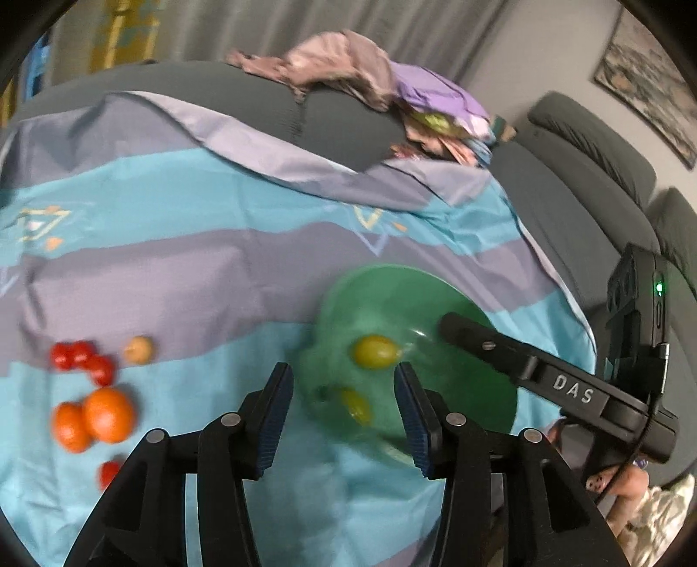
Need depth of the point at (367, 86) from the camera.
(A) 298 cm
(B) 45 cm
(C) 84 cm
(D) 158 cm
B

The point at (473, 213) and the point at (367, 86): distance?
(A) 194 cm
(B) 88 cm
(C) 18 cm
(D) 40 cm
D

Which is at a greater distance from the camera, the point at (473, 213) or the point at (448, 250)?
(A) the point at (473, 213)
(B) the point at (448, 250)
A

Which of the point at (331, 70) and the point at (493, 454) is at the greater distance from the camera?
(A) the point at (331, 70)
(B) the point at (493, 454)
A

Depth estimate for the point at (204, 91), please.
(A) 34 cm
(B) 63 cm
A

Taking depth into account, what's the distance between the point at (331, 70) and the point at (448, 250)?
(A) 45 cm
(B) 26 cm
A

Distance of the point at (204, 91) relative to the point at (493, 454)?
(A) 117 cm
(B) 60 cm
B

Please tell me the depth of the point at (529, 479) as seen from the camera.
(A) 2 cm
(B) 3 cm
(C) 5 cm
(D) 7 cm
C

